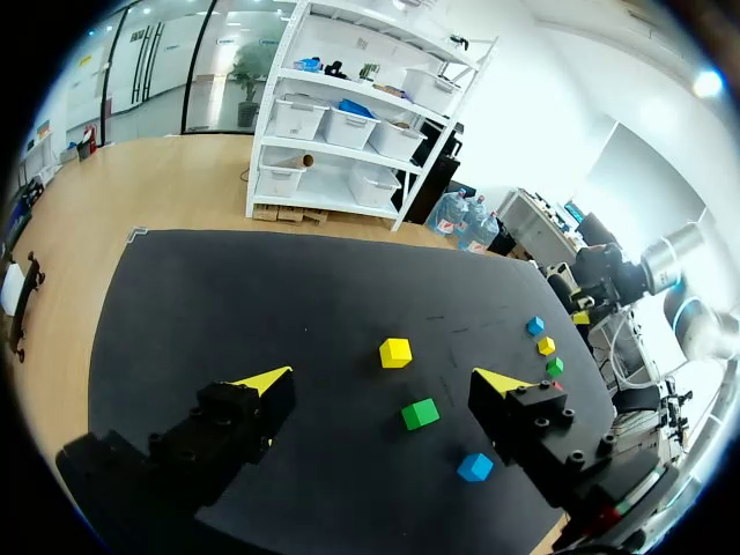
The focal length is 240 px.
farther from viewpoint point (365, 282) vs point (429, 209) - Point (429, 209).
range point (498, 361) to point (316, 143) - 135.6 centimeters.
Euclidean point (365, 282)–point (226, 134) - 307.1 centimeters.
point (371, 318) range from camera - 35.8 centimeters.
3D distance between point (429, 209) and point (371, 318) - 189.0 centimeters.
distance camera to point (345, 363) - 29.3 centimeters.
point (498, 361) depth - 39.9 centimeters.
point (226, 134) depth (from camera) - 208.8 centimeters.
